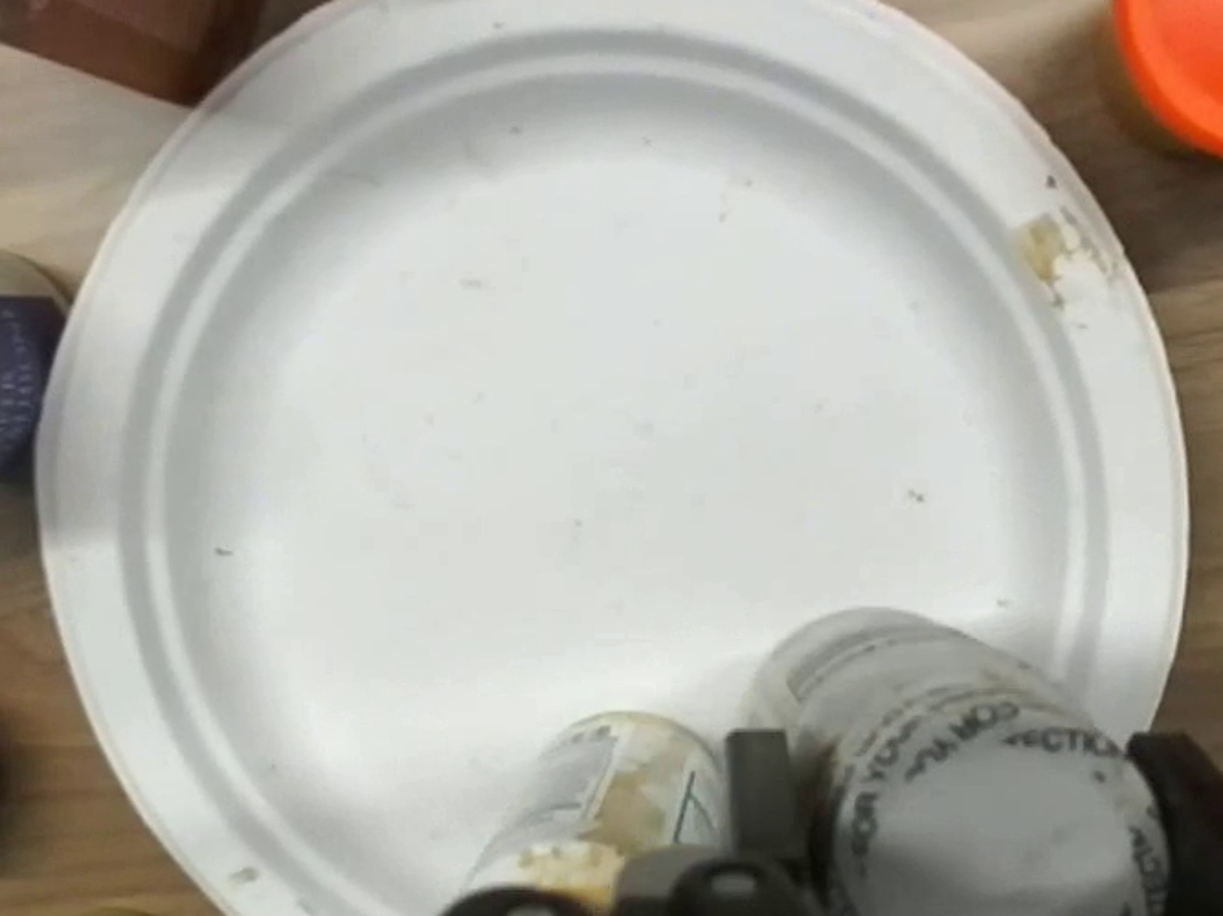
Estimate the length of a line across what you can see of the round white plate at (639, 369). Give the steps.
True size ~ 21.4 cm
Opposite edges: (49, 591), (1117, 235)
Size in pixels = sqrt((1117 - 49)**2 + (591 - 235)**2) = 1126 px
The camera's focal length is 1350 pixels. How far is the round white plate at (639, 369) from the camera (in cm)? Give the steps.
Depth = focal length * true size / size in pixels = 1350 * 21.4 / 1126 = 25.7 cm
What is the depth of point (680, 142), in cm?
25.1
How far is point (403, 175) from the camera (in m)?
0.26
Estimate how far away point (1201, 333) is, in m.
0.26
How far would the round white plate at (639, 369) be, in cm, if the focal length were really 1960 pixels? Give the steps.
Depth = focal length * true size / size in pixels = 1960 * 21.4 / 1126 = 37.3 cm
